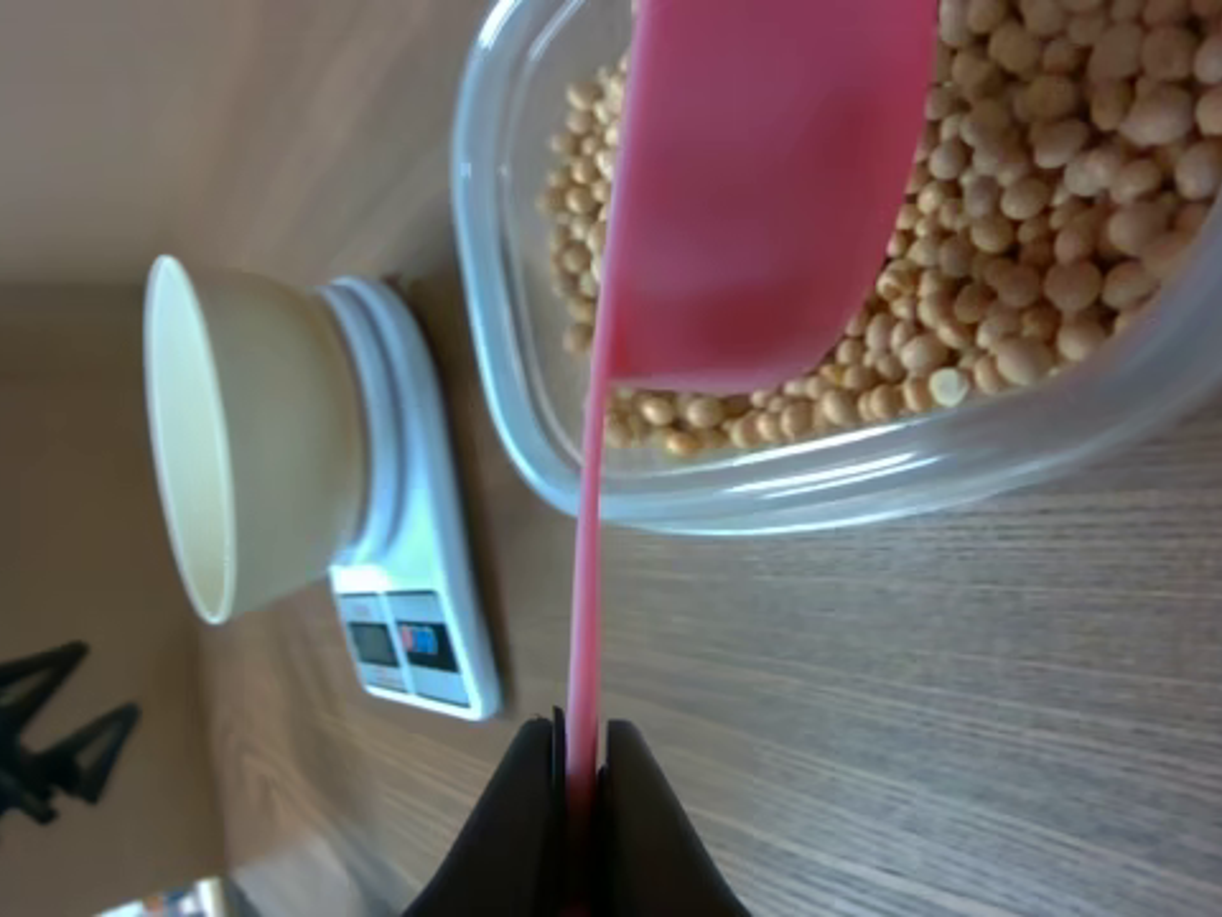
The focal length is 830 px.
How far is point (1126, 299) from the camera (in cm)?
11.2
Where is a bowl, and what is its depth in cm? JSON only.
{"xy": [927, 462], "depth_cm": 11.4}
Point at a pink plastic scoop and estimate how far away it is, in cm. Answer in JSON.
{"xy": [757, 161], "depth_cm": 10.5}
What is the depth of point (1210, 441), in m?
0.143
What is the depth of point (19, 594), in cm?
99.7
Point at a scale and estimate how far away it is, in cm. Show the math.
Location: (400, 574)
Endpoints: (343, 278), (429, 708)
Span in the image = √((429 − 343)² + (708 − 278)²) = 439 px
True span ≈ 21.2 cm
Depth = focal length × true span / span in the image = 830 × 21.2 / 439 = 40.1 cm
